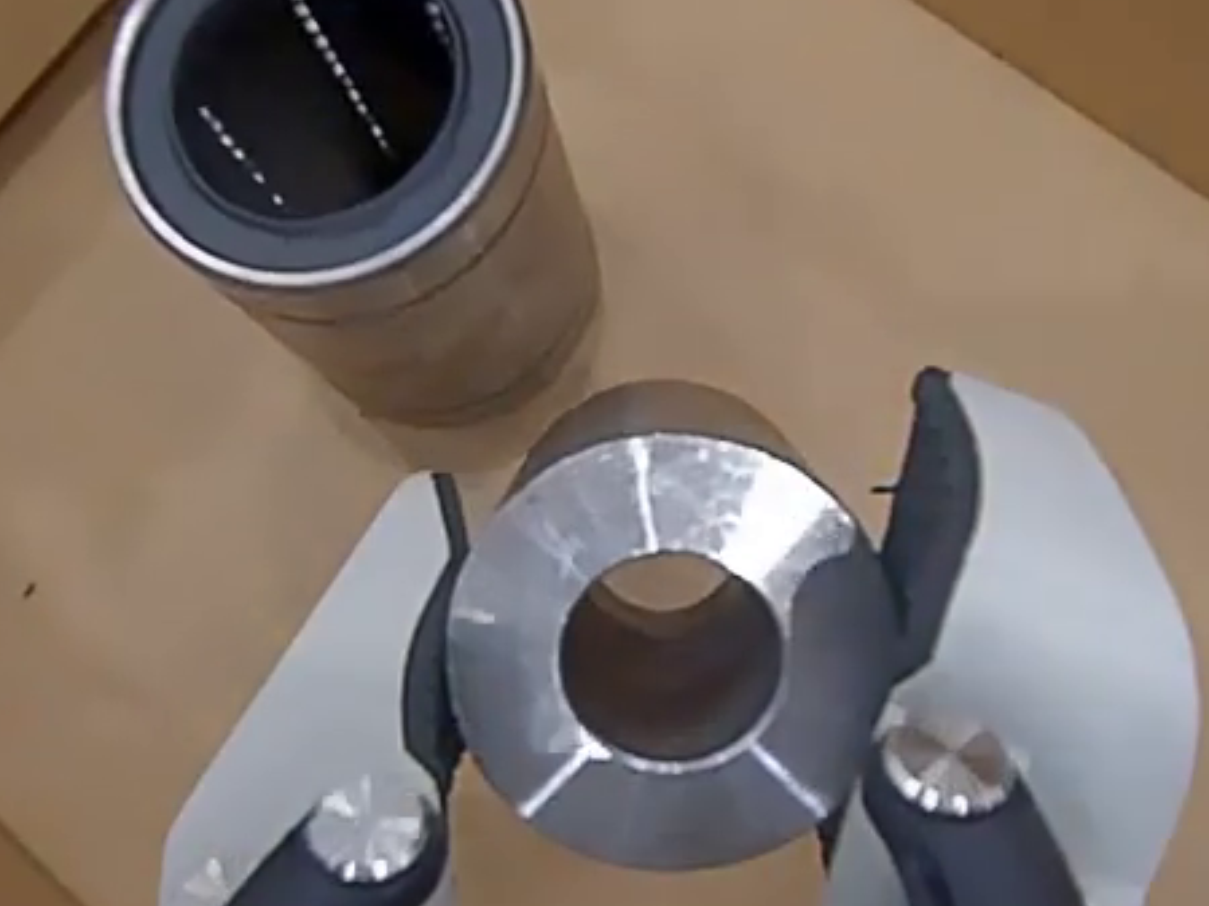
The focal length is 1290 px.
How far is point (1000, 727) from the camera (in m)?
0.094
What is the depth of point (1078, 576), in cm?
9.9
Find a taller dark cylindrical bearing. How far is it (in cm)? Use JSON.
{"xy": [326, 108], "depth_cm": 16.5}
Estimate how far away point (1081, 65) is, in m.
0.189
